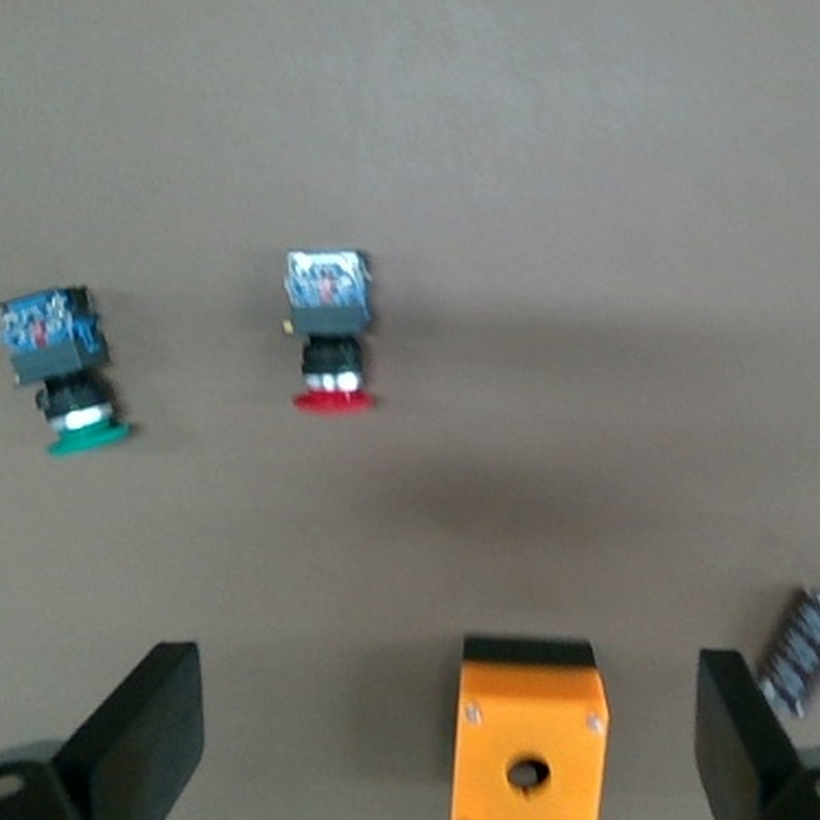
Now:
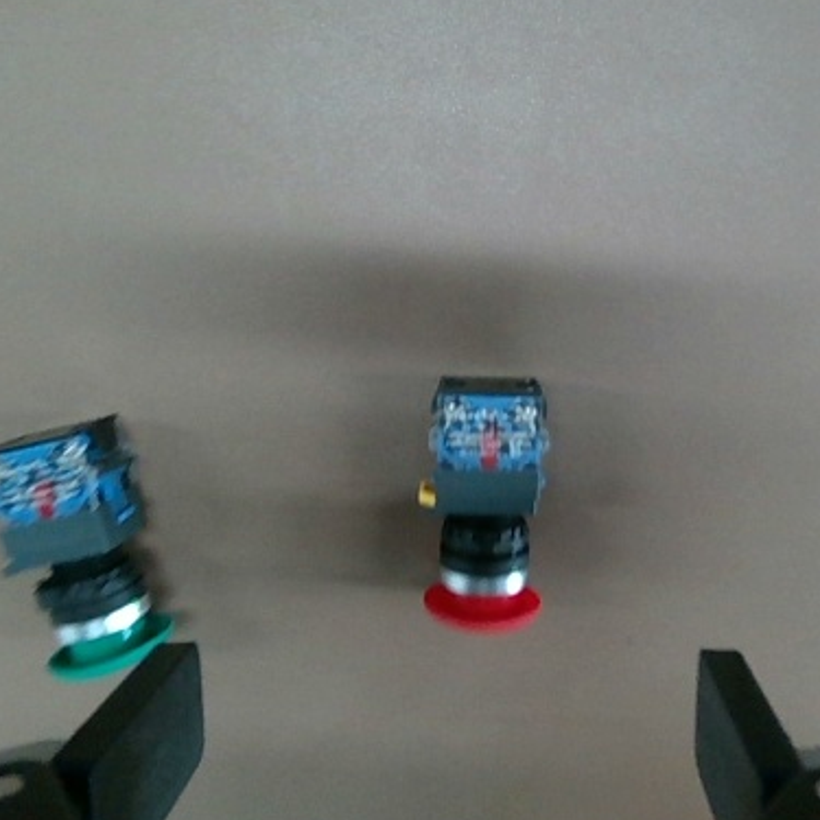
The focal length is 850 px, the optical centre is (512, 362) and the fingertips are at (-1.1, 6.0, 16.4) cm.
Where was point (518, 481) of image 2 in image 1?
[346, 311]
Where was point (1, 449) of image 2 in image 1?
[9, 301]
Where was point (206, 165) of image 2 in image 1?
[137, 112]
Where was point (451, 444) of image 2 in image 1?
[300, 288]
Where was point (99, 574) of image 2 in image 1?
[76, 383]
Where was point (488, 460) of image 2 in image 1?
[325, 297]
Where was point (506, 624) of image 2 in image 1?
[351, 412]
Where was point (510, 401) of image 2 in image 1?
[338, 258]
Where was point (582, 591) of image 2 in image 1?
[410, 398]
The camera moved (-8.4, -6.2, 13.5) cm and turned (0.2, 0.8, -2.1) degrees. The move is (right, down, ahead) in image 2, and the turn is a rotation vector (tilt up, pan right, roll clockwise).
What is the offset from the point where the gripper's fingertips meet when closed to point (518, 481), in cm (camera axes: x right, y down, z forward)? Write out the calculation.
Match in image 1: (346, 311)
Lens distortion: small
Corrected for the turn = (346, 311) rotated by (-0.2, -0.8, 2.1) degrees = (336, 308)
Shift in x = 336 - 518 = -182 px
Pixels from centre = 336 - 512 = -176 px
Depth = (focal length * move right - pixels from centre * move ahead) / shift = (850 * (-8.4) - (-176) * 13.5) / (-182) = (-7140 - (-2376)) / (-182) = -4764 / (-182) = 26.2 cm
Right of the camera = (x - centre x) * depth / focal length = (518 - 512) * 26.2 / 850 = 0.2 cm
Down from the camera = (y - centre y) * depth / focal length = (481 - 362) * 26.2 / 850 = 3.7 cm
From the fingertips = (right, down, depth) - fingertips = (0.2, 3.7, 26.2) - (-1.1, 6.0, 16.4) = (1.3, -2.3, 9.8) cm
Between the fingers? no
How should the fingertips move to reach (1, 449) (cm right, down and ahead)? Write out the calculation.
Match in image 1: (9, 301)
Lens distortion: small
Corrected for the turn = (9, 301) rotated by (-0.2, -0.8, 2.1) degrees = (-4, 285)
Shift in y = 285 - 449 = -164 px
Pixels from centre = 285 - 362 = -77 px
Depth = (focal length * move down - pixels from centre * move ahead) / shift = (850 * (-6.2) - (-77) * 13.5) / (-164) = (-5270 - (-1039.5)) / (-164) = -4230.5 / (-164) = 25.8 cm
Right of the camera ≈ -15.7 cm
Down from the camera ≈ 2.7 cm
From the fingertips = (right, down, depth) - fingertips = (-15.7, 2.7, 25.8) - (-1.1, 6.0, 16.4) = (-14.6, -3.3, 9.4) cm
Between the fingers? no
